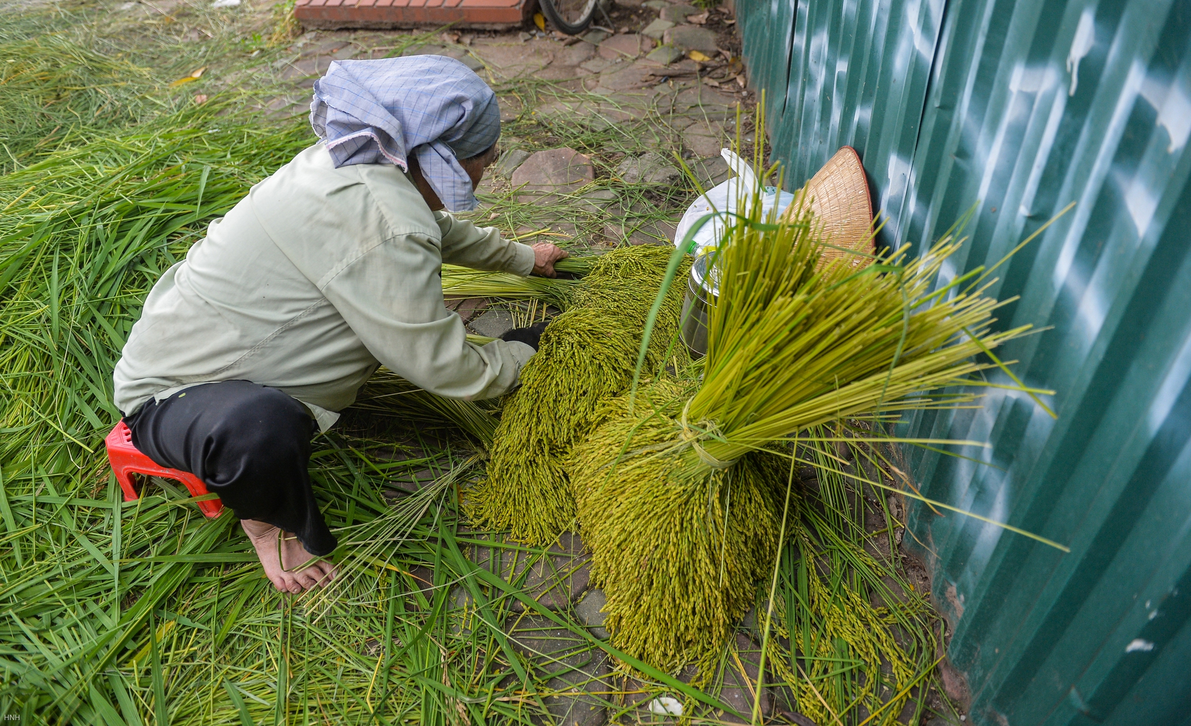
Prompt: Tell me the distance between the camera and the metal pot located at (697, 307). Answer in m.
Response: 1.73

Prompt: Measure how far the conical straw hat located at (839, 207) and the metal pot located at (697, 307) are from each other. Answer in m.
Response: 0.34

Prompt: From where the camera is, is the conical straw hat located at (839, 207) the more distant one compared to the bundle of rice stalks located at (753, 407)? Reply YES or NO.
Response: YES.

Prompt: Report the depth value at the spot at pixel (214, 406). Answer in m.
Response: 1.46

Prompt: How much extra distance from the camera does the jacket sleeve located at (420, 321) have compared with the spot at pixel (1061, 264), in m?
Response: 0.43

Prompt: What's the distance between the bundle of rice stalks located at (753, 407) and the jacket sleeve located at (420, 321), in m?
Response: 0.61

